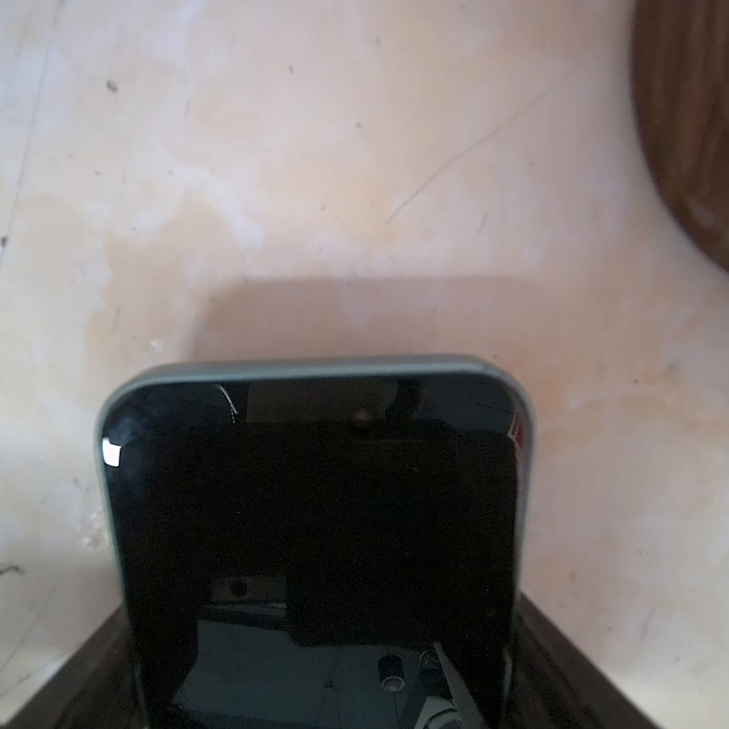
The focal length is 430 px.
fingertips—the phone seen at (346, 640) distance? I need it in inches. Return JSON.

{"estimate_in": 0.7}

